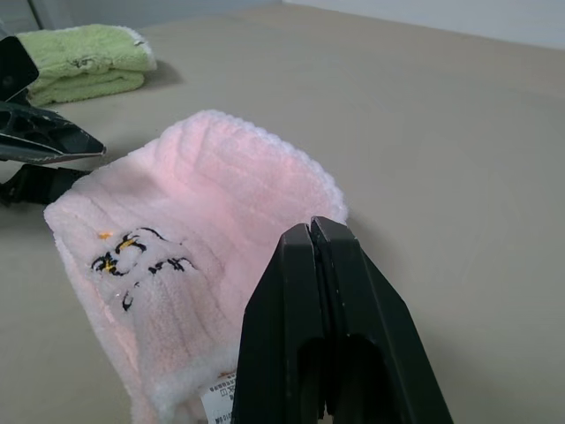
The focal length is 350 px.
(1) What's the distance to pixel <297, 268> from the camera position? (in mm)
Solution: 69 millimetres
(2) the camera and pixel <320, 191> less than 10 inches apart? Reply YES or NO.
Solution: YES
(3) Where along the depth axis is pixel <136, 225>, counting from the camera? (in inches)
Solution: 6.7 inches
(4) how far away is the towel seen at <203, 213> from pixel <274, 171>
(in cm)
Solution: 4.5 centimetres
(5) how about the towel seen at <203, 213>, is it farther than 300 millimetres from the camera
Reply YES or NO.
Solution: NO
